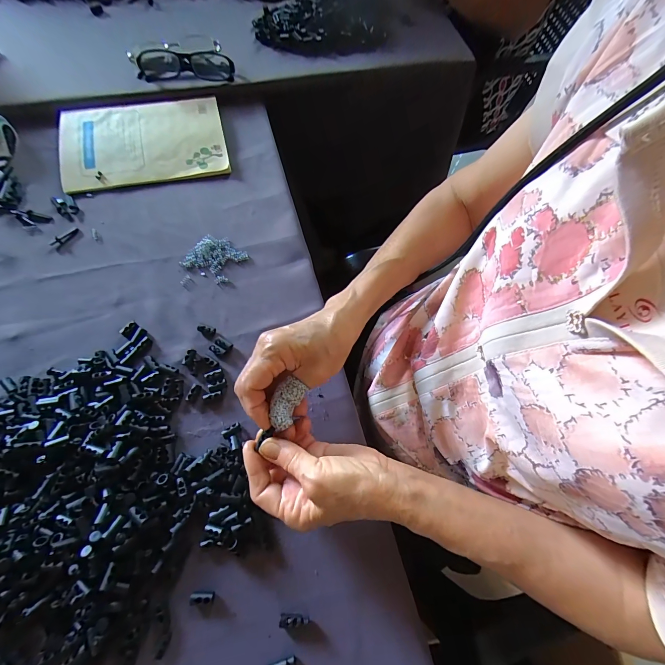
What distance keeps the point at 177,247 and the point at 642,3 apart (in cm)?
41.9

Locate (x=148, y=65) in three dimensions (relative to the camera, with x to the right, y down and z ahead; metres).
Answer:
(-0.270, -0.392, 0.467)

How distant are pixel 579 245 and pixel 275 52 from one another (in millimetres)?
576

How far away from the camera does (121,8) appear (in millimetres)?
529

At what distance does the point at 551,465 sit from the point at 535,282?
10.9cm

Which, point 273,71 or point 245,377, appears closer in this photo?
point 245,377

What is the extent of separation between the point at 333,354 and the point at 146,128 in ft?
1.434

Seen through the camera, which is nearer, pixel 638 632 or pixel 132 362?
pixel 638 632

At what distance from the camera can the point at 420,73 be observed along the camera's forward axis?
52.1 cm

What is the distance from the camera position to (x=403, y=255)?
0.314 meters

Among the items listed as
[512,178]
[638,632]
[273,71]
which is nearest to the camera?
[638,632]

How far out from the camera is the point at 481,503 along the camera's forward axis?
247 mm

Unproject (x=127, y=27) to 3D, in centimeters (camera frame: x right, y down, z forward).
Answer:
(-32.5, -48.3, 50.6)

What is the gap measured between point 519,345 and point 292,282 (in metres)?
0.255

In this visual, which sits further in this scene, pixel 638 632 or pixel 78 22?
pixel 78 22

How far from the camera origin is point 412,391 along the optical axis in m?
0.320

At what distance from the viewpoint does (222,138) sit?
0.449 m

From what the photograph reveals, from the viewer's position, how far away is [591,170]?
169mm

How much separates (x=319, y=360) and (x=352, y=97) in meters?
0.481

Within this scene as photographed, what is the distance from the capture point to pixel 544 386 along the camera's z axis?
186mm

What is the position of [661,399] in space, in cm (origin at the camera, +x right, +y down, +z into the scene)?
(14.2, 2.9, 13.7)

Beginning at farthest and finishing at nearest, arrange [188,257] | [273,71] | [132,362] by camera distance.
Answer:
[273,71] → [188,257] → [132,362]

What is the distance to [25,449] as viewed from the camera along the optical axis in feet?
0.910
